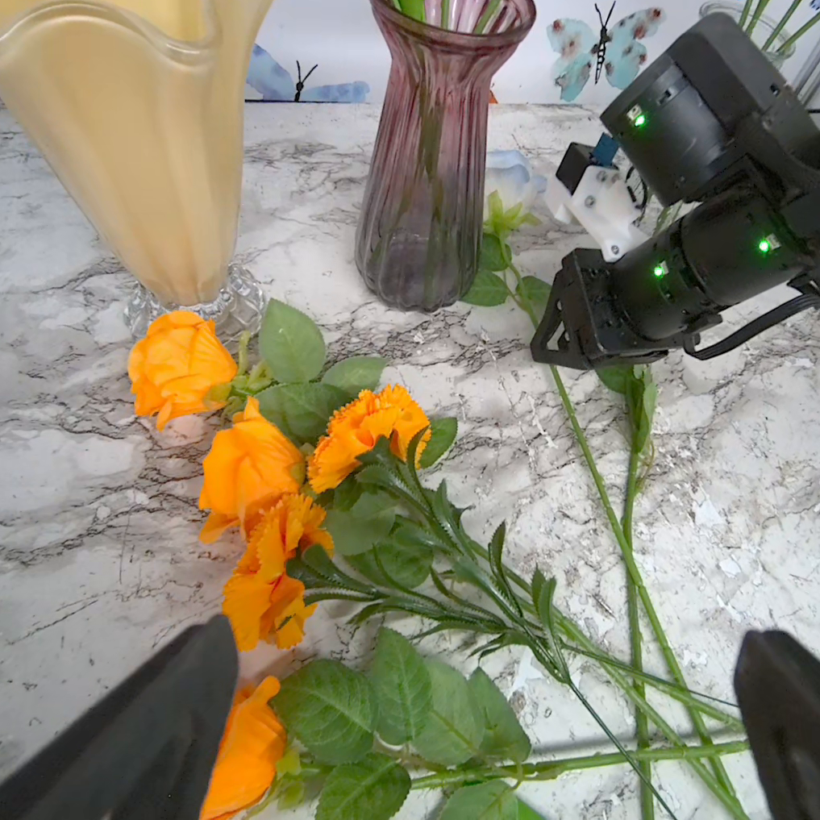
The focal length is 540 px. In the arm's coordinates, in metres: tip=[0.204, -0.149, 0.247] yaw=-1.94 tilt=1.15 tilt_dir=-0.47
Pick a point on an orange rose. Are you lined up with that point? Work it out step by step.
Orange rose: pixel (178, 364)
Spot straight below the gripper: (386, 749)
Error right in the picture ≈ -0.144 m
Error up in the picture ≈ 0.174 m
Picture right, in the arm's axes = (cos(yaw), sin(yaw)) = (cos(-1.94), sin(-1.94)) = (-0.361, -0.933)
Picture up, in the arm's axes = (-sin(yaw), cos(yaw)) = (0.933, -0.361)
Move = error right × picture right + error up × picture up = -0.144 × (-0.361, -0.933) + 0.174 × (0.933, -0.361) = (0.214, 0.072) m
New position = tip + move = (0.204, -0.149) + (0.214, 0.072) = (0.418, -0.077) m
Distance to move = √(0.214² + 0.072²) = 0.226 m
Lined up (within 0.02 m)? 0.226 ≥ 0.02, so no
